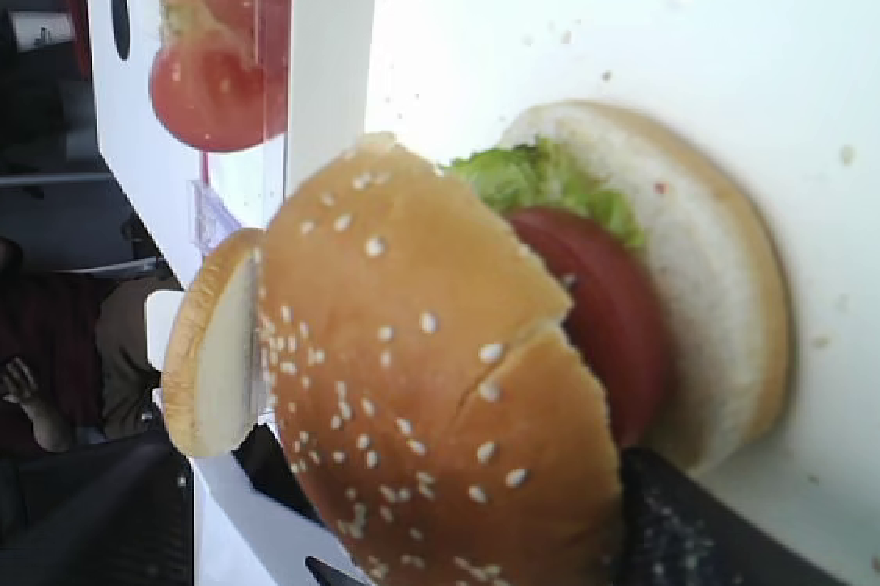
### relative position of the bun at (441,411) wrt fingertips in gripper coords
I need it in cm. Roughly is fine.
Right 1 centimetre, up 2 centimetres, back 1 centimetre

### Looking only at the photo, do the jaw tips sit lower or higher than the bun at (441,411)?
Lower

